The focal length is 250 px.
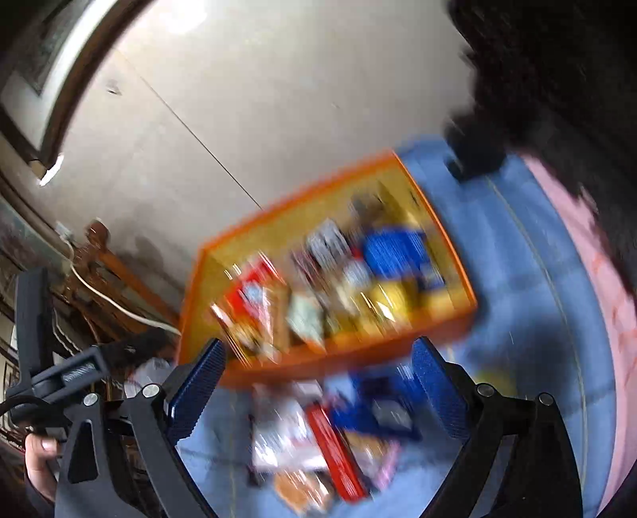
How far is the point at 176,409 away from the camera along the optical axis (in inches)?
2.44

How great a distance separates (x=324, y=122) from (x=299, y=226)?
176mm

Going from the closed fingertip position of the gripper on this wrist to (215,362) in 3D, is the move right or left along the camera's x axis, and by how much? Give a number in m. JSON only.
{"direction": "left", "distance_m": 0.047}

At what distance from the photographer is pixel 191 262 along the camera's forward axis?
2.086 feet

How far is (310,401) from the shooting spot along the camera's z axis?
0.840ft

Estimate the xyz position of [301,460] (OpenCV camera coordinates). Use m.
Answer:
(-0.020, 0.210, 0.211)

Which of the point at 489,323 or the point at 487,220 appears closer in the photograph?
the point at 489,323

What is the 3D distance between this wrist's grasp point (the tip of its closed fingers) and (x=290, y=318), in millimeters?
142

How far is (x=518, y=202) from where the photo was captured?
0.26 meters

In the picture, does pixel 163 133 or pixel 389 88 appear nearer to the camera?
pixel 389 88

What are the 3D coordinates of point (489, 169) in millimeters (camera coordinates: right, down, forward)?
(269, -158, 298)

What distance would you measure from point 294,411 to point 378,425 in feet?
0.34

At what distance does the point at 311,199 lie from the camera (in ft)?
1.04

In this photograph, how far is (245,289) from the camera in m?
0.29

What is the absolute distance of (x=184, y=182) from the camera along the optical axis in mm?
422

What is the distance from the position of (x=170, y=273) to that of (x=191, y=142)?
469 mm

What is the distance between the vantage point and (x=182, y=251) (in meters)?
0.60

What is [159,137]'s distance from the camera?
1.085 ft

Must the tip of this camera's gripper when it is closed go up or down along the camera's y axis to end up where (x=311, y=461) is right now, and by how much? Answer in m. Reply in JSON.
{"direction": "down", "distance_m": 0.171}

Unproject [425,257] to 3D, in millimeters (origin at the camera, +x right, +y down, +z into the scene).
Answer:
(123, -15, 266)

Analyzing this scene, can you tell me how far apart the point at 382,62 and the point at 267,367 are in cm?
41.7

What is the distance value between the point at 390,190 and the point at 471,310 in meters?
0.21

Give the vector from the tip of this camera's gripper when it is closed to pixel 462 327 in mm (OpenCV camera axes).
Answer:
(120, 12, 51)

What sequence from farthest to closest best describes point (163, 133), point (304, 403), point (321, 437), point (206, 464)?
point (163, 133), point (206, 464), point (304, 403), point (321, 437)

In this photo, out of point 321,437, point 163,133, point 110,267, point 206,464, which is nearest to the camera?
point 321,437

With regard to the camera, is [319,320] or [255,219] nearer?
[319,320]

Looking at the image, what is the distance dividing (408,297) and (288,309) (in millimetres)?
129
